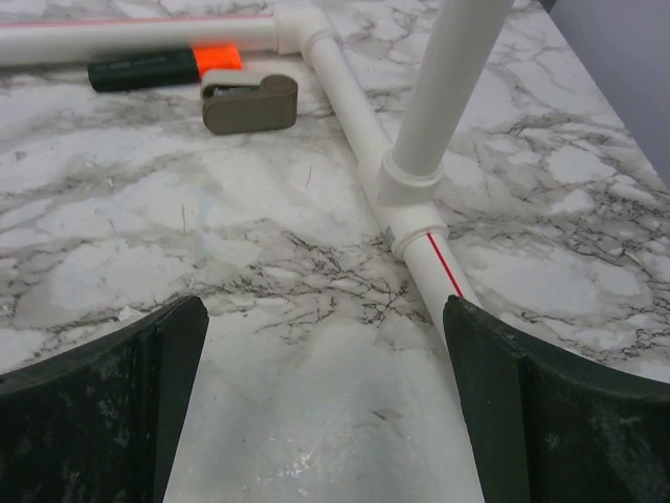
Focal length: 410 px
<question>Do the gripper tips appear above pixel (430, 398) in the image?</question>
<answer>yes</answer>
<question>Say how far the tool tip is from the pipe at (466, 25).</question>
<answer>around 4.6 in</answer>
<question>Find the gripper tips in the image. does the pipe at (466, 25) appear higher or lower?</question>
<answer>higher</answer>
